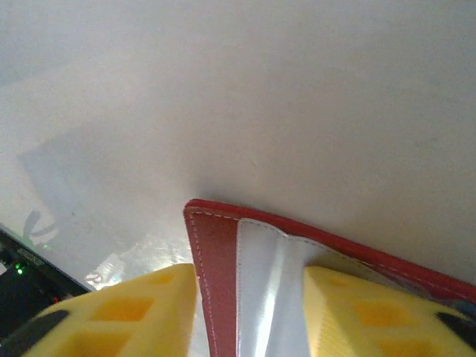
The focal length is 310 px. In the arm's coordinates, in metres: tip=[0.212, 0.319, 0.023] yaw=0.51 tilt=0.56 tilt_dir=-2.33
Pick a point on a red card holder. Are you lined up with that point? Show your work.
Red card holder: at (210, 221)
Where the gripper would land: (265, 257)
Gap right in the picture ≈ -0.021 m
Gap up in the picture ≈ 0.007 m
Picture right, in the arm's axes = (cos(yaw), sin(yaw)) = (cos(0.51), sin(0.51)) = (0.873, 0.488)
Picture up, in the arm's axes = (-sin(yaw), cos(yaw)) = (-0.488, 0.873)
Move = gap right * picture right + gap up * picture up = -0.021 * (0.873, 0.488) + 0.007 * (-0.488, 0.873) = (-0.022, -0.004) m
New position = tip + move = (0.212, 0.319) + (-0.022, -0.004) = (0.190, 0.315) m
Distance to move = sqrt((-0.022)^2 + (-0.004)^2) = 0.022 m
Lined up (within 0.02 m)? 0.022 >= 0.02, so no
